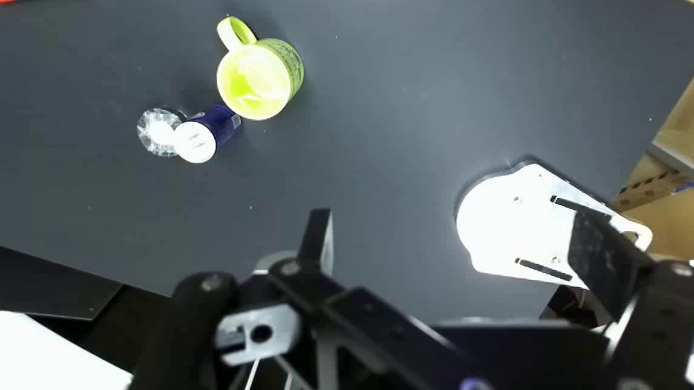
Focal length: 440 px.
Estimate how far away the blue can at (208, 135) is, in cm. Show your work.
Actual size ~ 4.8 cm
Edges: (190, 117), (220, 146)
Size in the image = sqrt((220 - 190)**2 + (146 - 117)**2) = 42 px
Distance from the camera = focal length * actual size / size in the image = 440 * 4.8 / 42 = 50.3 cm
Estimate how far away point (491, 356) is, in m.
0.09
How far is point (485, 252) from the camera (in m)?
0.68
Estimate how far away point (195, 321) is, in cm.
9.3
